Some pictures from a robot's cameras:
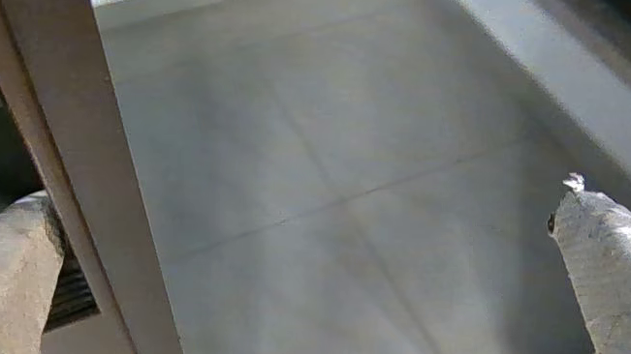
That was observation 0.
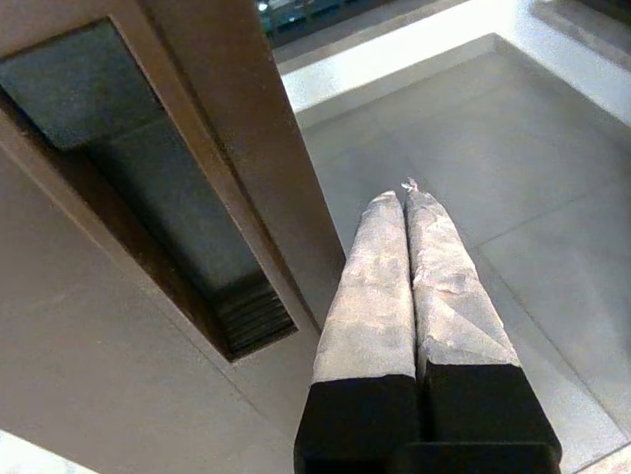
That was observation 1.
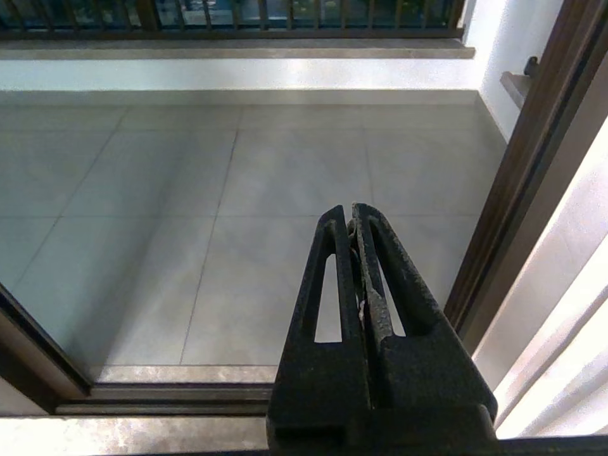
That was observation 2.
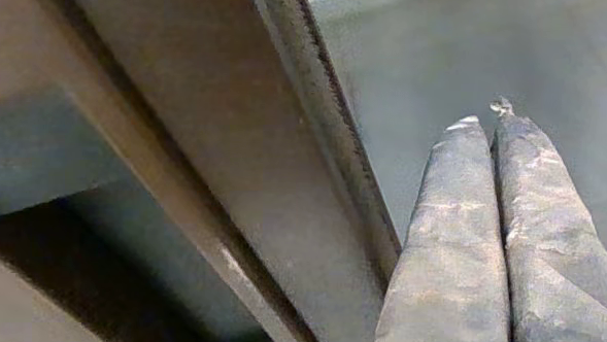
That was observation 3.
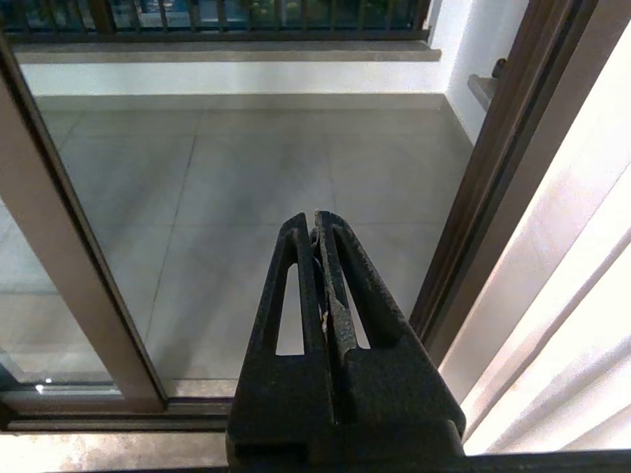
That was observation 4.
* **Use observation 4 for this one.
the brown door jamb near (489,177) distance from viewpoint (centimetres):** 56
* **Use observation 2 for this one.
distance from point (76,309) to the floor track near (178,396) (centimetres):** 48
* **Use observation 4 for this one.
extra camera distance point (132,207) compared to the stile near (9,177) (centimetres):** 104
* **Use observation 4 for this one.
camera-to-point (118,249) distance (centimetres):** 139
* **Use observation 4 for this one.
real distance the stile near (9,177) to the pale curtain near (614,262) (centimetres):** 70
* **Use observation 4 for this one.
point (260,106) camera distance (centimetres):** 205
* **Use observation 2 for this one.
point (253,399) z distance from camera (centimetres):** 104
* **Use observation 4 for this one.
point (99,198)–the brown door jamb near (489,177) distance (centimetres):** 145
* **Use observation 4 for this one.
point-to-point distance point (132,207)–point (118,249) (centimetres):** 21
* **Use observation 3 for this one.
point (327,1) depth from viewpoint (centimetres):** 183
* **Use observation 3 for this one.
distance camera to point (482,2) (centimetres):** 171
